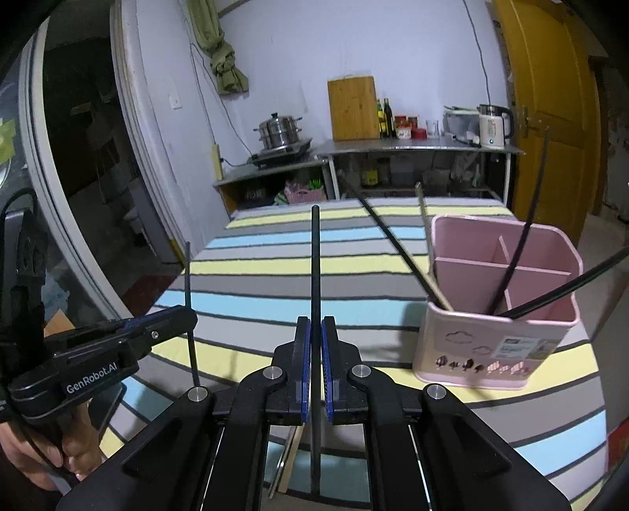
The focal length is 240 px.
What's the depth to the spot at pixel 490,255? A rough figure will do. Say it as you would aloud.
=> One hundred ninety-five millimetres.
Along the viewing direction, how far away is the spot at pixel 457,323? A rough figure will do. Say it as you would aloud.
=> One hundred fifty-three millimetres.
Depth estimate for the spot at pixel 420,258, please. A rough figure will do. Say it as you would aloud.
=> Three hundred seventy-one millimetres.
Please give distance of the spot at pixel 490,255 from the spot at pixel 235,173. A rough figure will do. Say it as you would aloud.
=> One thousand four hundred ninety-one millimetres.
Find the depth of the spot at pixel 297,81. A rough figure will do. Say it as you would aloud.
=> One thousand two hundred ninety-nine millimetres.
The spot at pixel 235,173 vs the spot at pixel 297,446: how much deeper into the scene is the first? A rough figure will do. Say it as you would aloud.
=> One thousand two hundred eighteen millimetres.
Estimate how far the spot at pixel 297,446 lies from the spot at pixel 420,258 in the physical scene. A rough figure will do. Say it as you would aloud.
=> Three hundred twenty-six millimetres.
